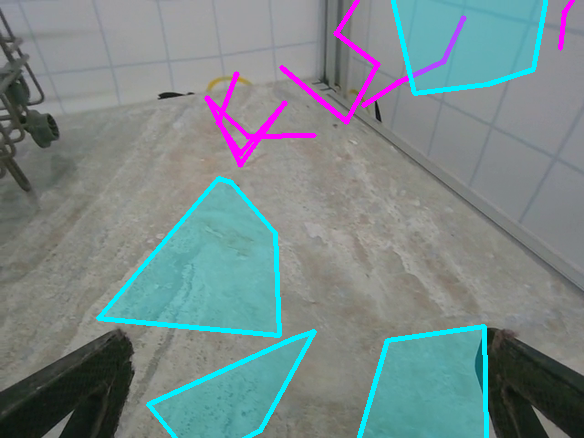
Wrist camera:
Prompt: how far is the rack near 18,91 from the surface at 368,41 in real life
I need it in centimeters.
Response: 40

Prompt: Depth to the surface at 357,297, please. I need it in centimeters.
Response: 21

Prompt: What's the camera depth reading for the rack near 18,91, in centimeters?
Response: 29

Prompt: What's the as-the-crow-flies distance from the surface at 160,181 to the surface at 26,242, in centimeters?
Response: 11

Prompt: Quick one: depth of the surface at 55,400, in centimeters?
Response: 7

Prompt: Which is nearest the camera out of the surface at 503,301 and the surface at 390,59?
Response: surface at 503,301

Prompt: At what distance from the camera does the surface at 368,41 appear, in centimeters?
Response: 48

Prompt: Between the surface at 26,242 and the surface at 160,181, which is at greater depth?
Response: surface at 160,181

